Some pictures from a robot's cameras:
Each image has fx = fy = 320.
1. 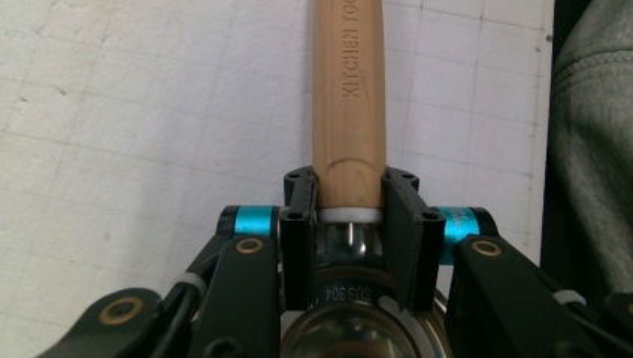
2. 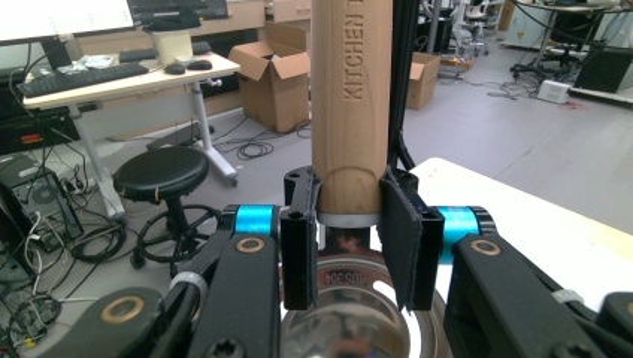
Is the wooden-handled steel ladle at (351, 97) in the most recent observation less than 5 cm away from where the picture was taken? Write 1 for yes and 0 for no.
0
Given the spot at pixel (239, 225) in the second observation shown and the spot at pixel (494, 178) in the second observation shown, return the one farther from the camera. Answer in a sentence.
Of the pair the spot at pixel (239, 225) in the second observation shown and the spot at pixel (494, 178) in the second observation shown, the one farther out is the spot at pixel (494, 178) in the second observation shown.
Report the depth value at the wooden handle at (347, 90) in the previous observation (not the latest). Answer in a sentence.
The wooden handle at (347, 90) in the previous observation (not the latest) sits 8.6 cm from the camera.
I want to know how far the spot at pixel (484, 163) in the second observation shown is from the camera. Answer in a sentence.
The distance from the camera to the spot at pixel (484, 163) in the second observation shown comes out to 200.3 cm.
